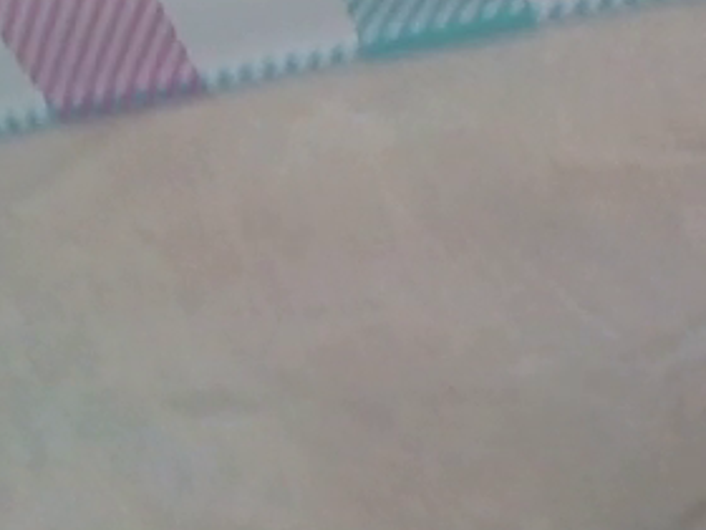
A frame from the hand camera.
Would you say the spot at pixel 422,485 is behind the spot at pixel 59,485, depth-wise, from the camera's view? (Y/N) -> N.
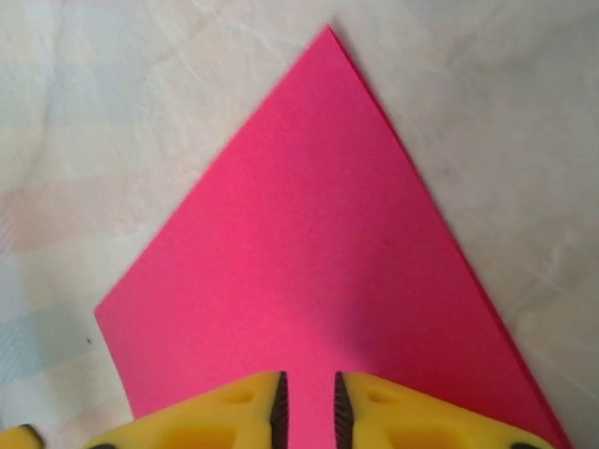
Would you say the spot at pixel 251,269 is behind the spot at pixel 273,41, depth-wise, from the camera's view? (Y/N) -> Y.
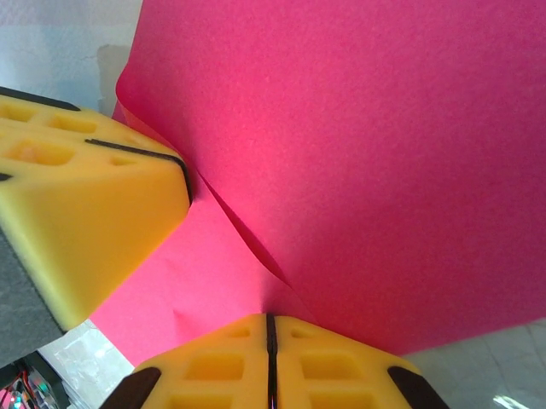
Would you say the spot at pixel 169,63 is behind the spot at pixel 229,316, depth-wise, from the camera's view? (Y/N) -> N.
